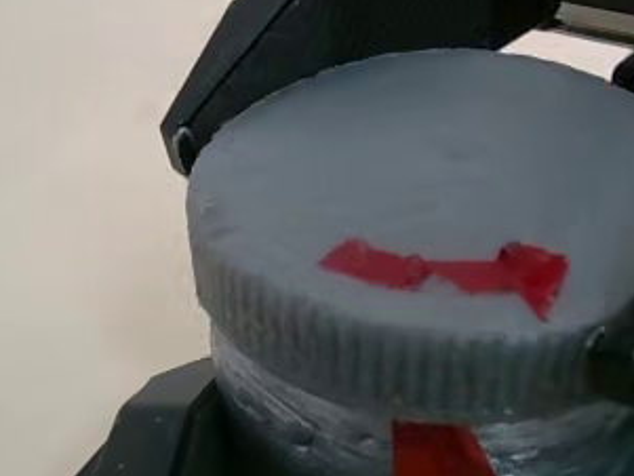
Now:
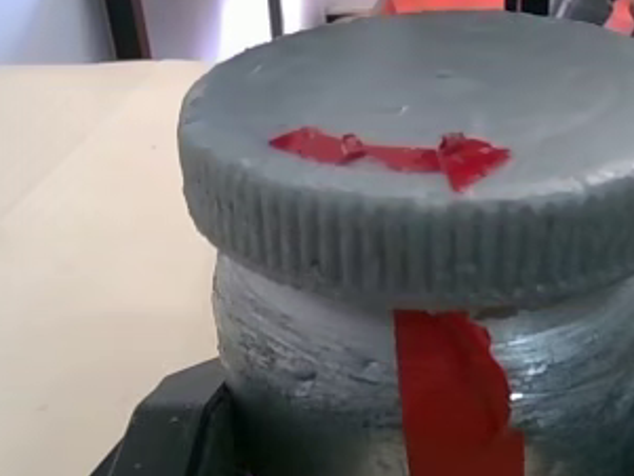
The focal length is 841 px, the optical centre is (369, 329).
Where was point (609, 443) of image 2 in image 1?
on the gripper
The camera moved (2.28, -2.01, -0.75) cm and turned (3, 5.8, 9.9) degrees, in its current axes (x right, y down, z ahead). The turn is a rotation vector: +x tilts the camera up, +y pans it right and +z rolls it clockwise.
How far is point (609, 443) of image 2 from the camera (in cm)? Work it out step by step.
Same point in image 1: it moves with the camera, so can't triangulate
Estimated depth ≈ 7.2 cm
